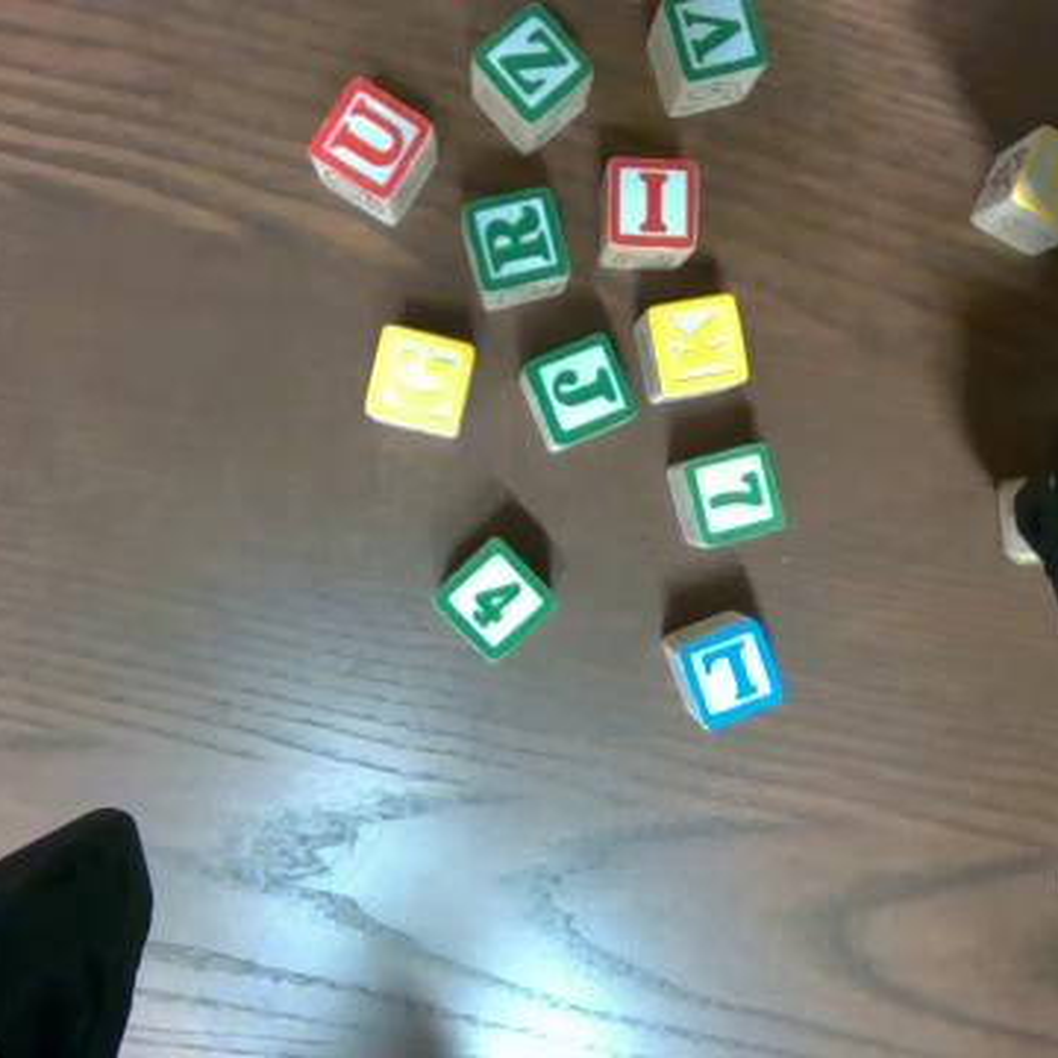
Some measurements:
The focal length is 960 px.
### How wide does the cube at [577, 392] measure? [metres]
0.032 metres

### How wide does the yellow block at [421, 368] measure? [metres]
0.029 metres

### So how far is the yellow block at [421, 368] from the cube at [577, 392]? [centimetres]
5.1 centimetres

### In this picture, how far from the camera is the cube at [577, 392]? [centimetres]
31.5 centimetres

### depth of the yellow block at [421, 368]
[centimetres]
30.9 centimetres

